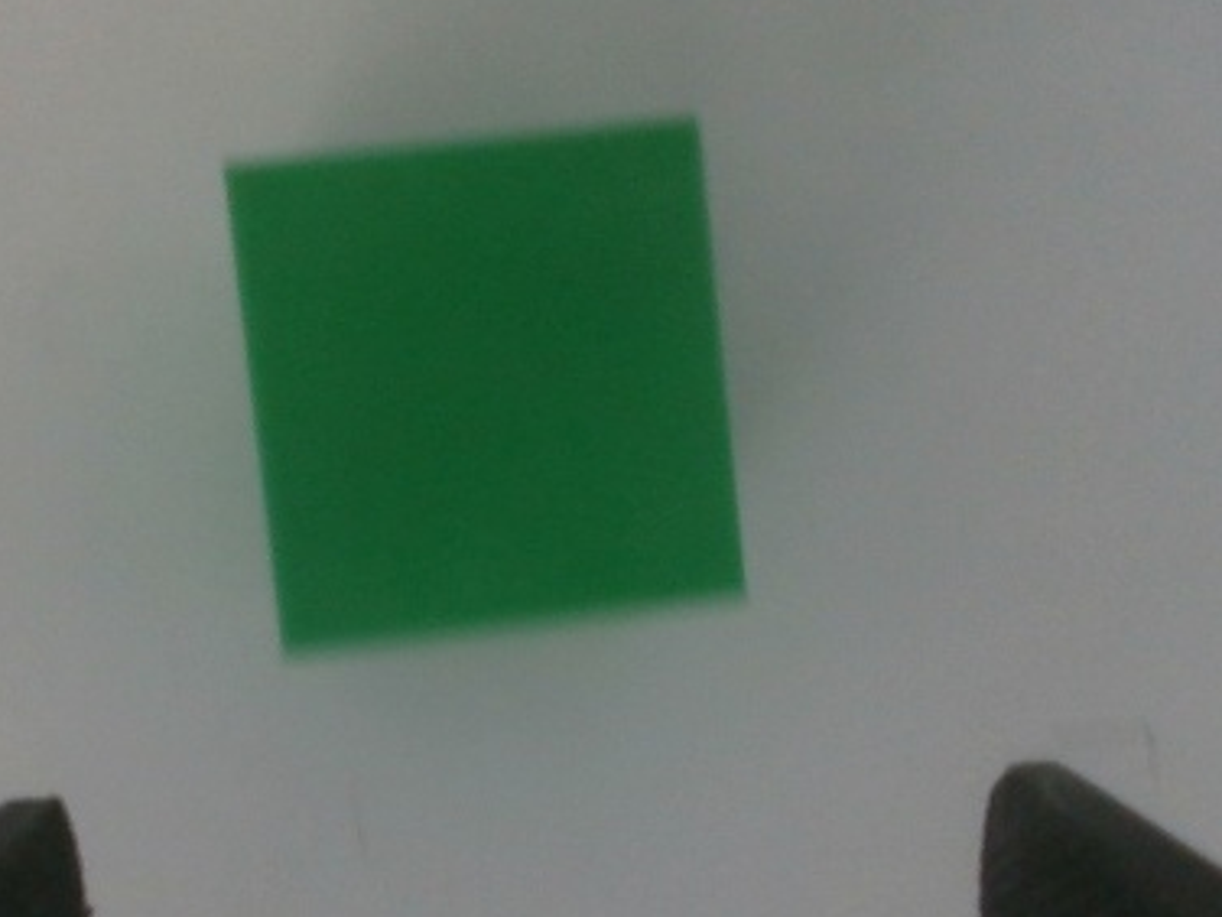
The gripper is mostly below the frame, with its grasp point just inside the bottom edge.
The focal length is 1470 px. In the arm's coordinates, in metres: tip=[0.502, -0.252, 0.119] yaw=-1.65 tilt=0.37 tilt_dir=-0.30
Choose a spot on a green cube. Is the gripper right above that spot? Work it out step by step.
Green cube: pixel (476, 274)
Going straight down, the gripper lands at: (490, 722)
Gap right in the image ~ -0.002 m
Gap up in the image ~ 0.054 m
Image right, in the arm's axes = (cos(yaw), sin(yaw)) = (cos(-1.65), sin(-1.65)) = (-0.079, -0.997)
Image up, in the arm's axes = (-sin(yaw), cos(yaw)) = (0.997, -0.079)
Move = gap right * image right + gap up * image up = -0.002 * (-0.079, -0.997) + 0.054 * (0.997, -0.079) = (0.054, -0.002) m
New position = tip + move = (0.502, -0.252) + (0.054, -0.002) = (0.556, -0.254) m
Distance to move = sqrt(0.054**2 + (-0.002)**2) = 0.054 m
Lined up (within 0.02 m)? 0.054 >= 0.02, so no
